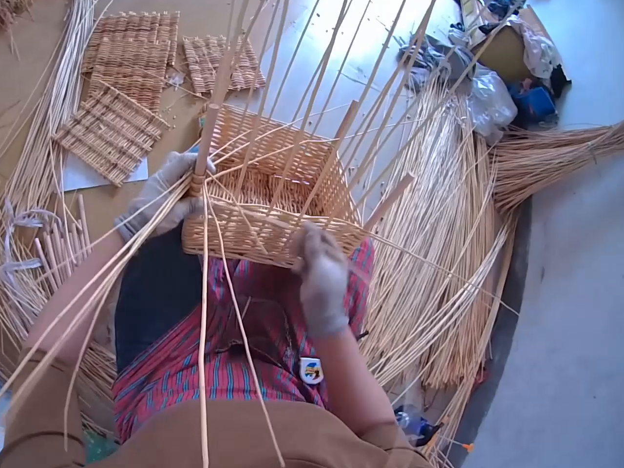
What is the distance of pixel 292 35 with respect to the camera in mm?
1157

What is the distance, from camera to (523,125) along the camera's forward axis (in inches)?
72.34

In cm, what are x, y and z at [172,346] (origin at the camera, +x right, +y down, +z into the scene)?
(-21.7, 18.3, 42.0)

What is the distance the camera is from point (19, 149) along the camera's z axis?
565 millimetres

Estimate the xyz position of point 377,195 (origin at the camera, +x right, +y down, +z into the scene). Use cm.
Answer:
(26.2, -14.8, 116.3)

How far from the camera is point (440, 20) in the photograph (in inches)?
68.28

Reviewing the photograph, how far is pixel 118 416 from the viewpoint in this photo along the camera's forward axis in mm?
356

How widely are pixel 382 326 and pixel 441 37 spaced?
6.397 feet

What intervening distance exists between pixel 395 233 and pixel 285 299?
65.7 centimetres

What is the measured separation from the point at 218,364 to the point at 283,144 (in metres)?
0.498

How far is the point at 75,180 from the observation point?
0.668 m

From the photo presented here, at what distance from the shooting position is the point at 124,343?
0.405 m

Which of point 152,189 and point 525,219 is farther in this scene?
point 525,219

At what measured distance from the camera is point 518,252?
1.491m

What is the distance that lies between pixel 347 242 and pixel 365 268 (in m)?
0.092

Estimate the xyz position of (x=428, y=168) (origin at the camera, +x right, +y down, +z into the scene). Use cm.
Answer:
(54.6, -29.9, 129.5)

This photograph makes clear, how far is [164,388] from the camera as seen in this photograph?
14.73 inches

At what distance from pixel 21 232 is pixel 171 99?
2.122 feet

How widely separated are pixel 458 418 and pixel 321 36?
1.948 metres
